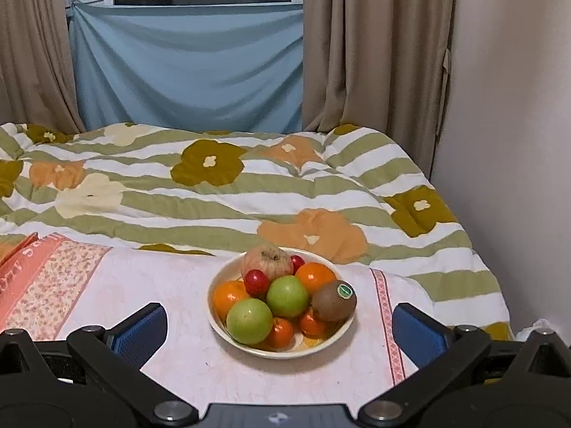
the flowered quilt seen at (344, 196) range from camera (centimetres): 101.7
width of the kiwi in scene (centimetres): 5.5
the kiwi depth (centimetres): 41.0
